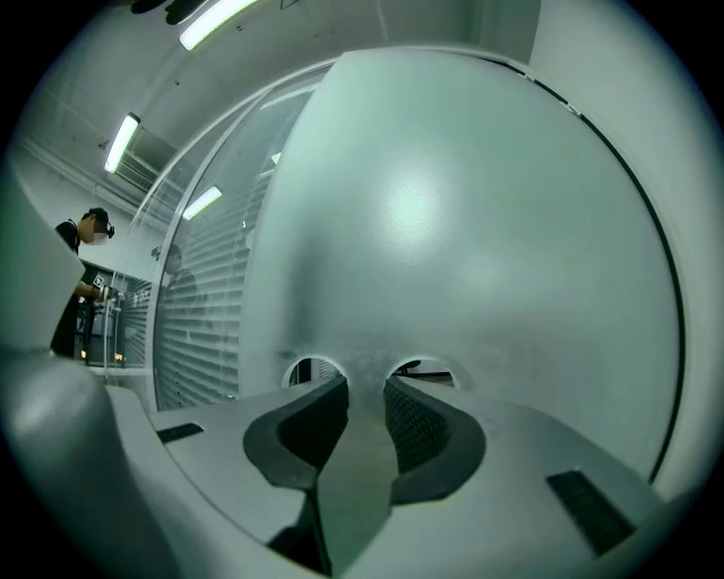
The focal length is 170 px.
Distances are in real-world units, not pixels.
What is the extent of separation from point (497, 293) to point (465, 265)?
0.037m

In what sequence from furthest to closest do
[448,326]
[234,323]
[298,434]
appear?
[234,323]
[448,326]
[298,434]

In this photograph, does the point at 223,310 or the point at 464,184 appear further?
the point at 223,310

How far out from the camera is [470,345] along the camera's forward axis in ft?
0.392

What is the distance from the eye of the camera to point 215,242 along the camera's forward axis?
23.8 cm

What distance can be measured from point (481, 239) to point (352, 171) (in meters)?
0.144

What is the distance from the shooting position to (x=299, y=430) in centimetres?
6.2

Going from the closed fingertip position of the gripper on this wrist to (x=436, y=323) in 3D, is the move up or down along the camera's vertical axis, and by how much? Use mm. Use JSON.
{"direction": "up", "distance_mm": 27}

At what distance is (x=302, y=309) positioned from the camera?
14.4 centimetres

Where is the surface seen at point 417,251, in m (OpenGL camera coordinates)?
(0.045, 0.032, -0.136)

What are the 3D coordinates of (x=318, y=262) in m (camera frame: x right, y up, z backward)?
(-0.040, 0.024, -0.148)

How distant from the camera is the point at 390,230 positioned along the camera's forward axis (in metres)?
0.142

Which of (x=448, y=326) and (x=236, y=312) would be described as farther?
(x=236, y=312)

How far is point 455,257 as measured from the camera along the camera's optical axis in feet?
0.431

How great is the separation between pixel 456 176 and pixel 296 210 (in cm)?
16.8

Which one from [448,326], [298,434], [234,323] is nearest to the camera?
[298,434]

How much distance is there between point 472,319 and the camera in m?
0.122

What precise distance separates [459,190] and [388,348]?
162 mm

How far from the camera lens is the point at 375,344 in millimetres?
131

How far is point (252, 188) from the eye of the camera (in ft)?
0.803

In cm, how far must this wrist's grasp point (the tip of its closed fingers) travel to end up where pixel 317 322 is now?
5.3

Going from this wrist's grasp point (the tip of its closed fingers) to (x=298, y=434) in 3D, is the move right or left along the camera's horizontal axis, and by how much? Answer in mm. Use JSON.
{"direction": "left", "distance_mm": 23}

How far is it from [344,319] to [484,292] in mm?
119

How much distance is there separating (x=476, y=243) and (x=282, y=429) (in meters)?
0.181

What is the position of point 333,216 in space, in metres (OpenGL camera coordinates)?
(-0.029, 0.070, -0.153)

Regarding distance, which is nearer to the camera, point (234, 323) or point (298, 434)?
point (298, 434)

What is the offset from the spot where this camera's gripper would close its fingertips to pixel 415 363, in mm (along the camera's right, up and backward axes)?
(48, -4, -17)
